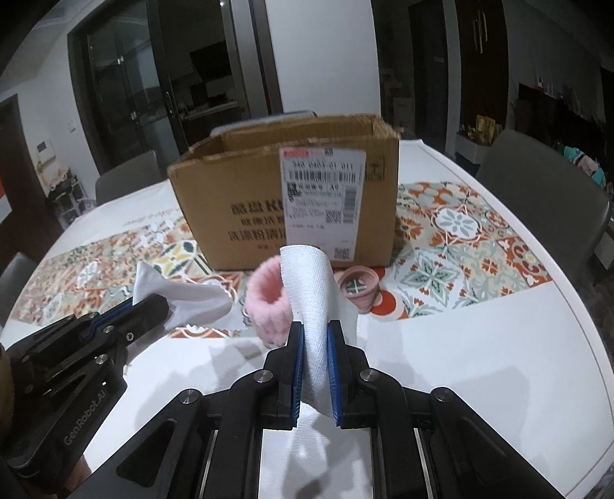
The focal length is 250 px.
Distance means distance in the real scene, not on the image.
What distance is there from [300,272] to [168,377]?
19.9cm

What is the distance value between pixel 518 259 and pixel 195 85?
4.090 metres

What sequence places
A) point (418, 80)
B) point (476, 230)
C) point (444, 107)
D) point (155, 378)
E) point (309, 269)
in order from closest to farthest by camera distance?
point (309, 269), point (155, 378), point (476, 230), point (444, 107), point (418, 80)

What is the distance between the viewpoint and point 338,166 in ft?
0.660

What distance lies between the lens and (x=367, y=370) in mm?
77

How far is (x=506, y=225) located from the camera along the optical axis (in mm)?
304

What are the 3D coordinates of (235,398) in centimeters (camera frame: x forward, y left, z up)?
(6.4, 2.3, -4.6)

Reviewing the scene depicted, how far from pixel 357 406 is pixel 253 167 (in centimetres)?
20.0

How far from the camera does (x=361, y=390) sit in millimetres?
71

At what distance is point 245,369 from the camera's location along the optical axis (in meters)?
0.203

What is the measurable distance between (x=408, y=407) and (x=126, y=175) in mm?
1031

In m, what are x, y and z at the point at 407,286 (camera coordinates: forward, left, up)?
(0.252, -0.111, -0.039)

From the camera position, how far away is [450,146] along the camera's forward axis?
7.265ft

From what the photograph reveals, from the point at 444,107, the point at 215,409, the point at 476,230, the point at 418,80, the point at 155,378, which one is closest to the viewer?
the point at 215,409

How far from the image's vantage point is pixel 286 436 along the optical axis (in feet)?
0.500

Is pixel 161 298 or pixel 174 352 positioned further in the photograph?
pixel 174 352

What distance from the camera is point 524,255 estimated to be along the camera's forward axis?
0.251 meters

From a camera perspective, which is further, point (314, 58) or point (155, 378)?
point (314, 58)

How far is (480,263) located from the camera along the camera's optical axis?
10.12 inches

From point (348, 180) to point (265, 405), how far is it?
0.614ft

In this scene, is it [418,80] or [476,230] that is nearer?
[476,230]

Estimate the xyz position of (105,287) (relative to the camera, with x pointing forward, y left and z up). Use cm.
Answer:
(32.8, 36.6, -6.1)

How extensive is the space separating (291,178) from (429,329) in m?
0.192
